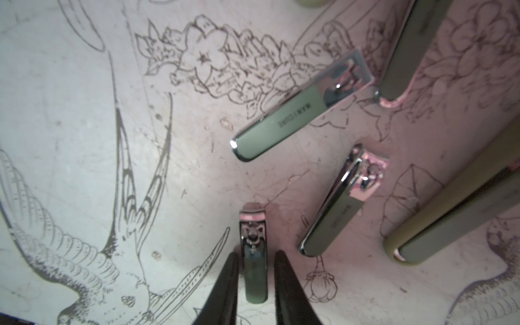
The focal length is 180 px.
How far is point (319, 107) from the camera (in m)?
0.07
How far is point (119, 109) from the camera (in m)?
0.08
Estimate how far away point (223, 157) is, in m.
0.08
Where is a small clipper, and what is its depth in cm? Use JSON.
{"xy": [358, 181], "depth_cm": 7.1}
